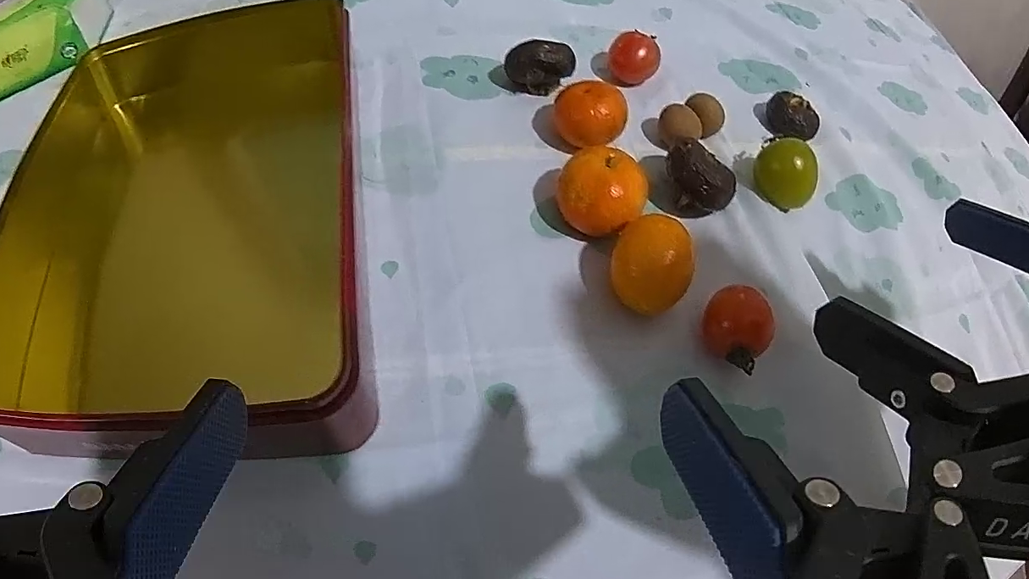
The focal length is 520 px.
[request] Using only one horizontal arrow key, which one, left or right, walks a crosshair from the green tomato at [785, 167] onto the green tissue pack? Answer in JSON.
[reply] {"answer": "left"}
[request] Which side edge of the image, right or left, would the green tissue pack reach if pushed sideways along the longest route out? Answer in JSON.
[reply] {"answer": "right"}
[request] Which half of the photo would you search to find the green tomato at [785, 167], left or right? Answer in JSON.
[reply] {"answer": "right"}
